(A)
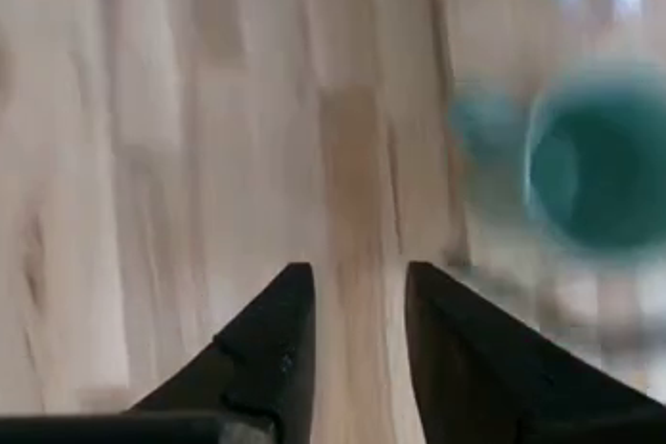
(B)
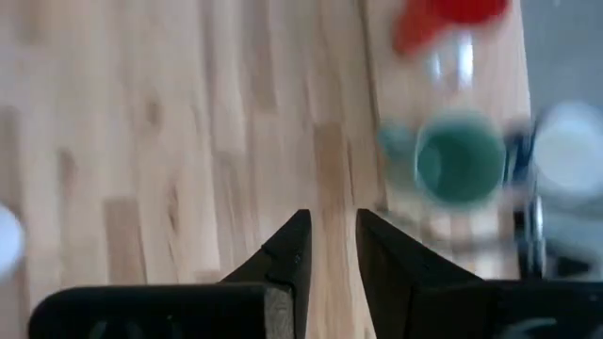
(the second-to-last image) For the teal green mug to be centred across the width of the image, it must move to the left.
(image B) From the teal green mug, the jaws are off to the left as seen in the photo.
